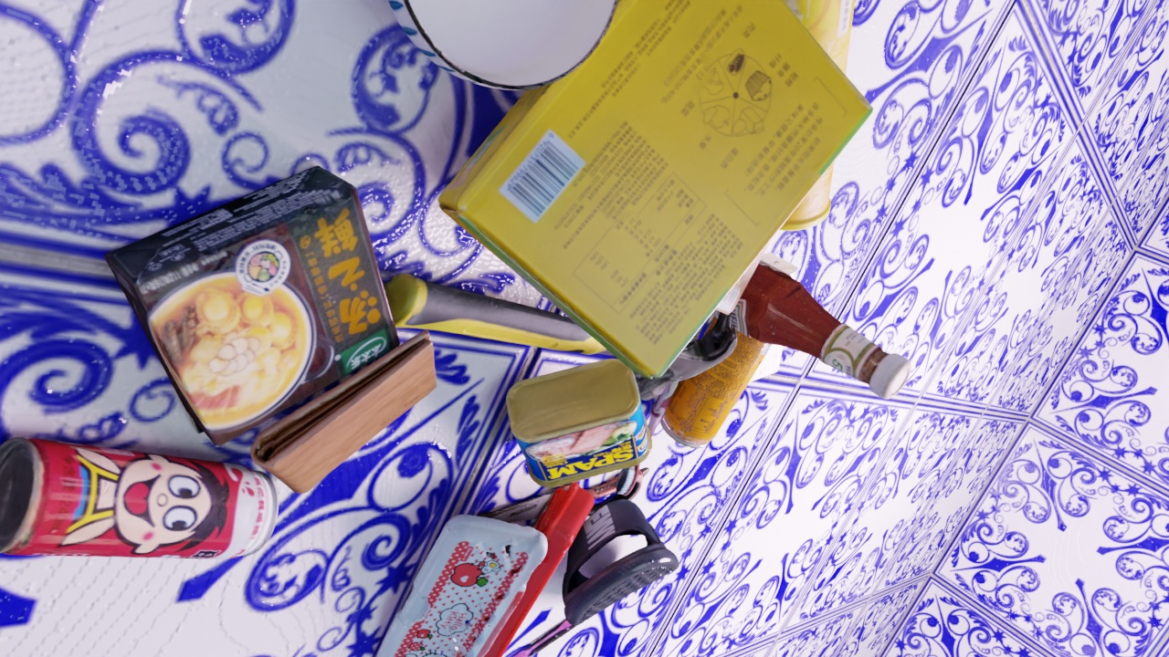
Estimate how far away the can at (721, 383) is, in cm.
77.7
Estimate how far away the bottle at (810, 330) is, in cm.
67.3
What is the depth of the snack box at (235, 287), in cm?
44.0
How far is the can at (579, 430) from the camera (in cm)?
63.8
